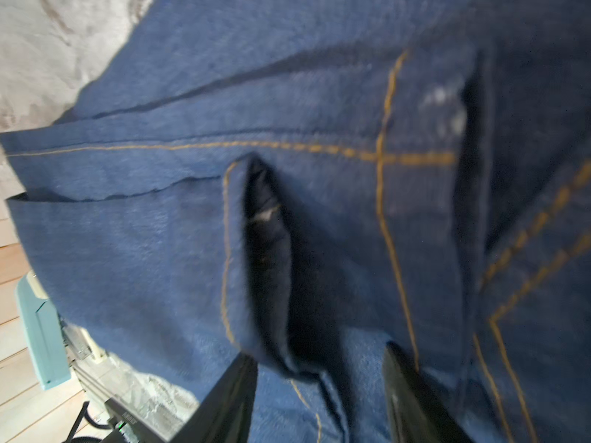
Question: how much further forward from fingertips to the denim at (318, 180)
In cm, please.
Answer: around 1.1cm

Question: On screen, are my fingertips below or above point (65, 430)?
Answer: above

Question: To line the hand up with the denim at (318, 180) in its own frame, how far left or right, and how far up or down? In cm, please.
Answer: 0.2cm to the left, 6.3cm up

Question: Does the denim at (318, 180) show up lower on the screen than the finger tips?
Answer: no

